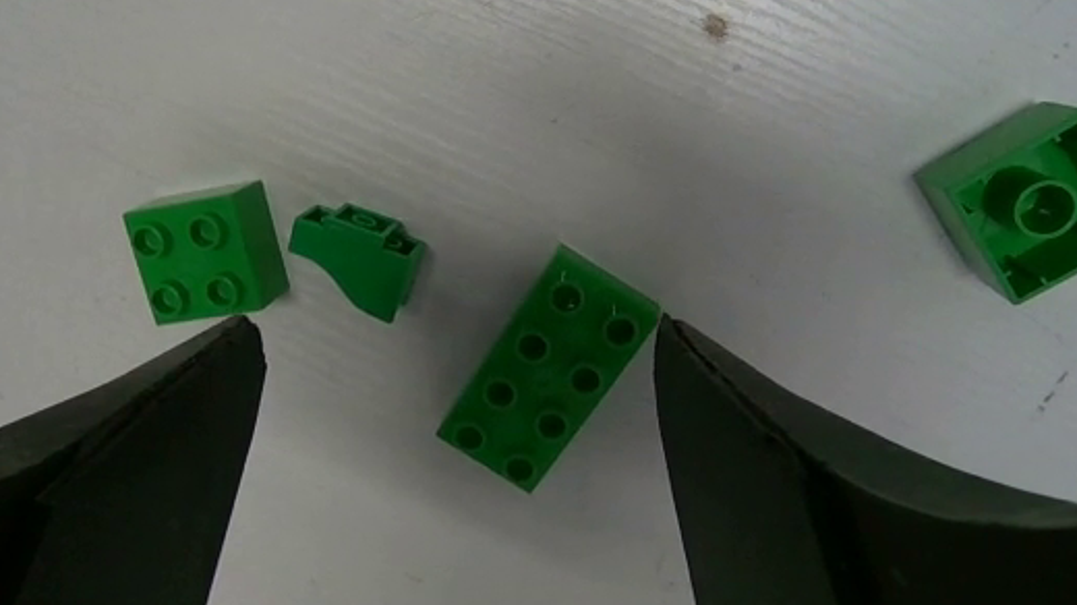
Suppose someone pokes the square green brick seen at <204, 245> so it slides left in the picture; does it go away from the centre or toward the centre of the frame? Away from the centre.
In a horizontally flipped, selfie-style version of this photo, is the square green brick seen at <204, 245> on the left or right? Right.
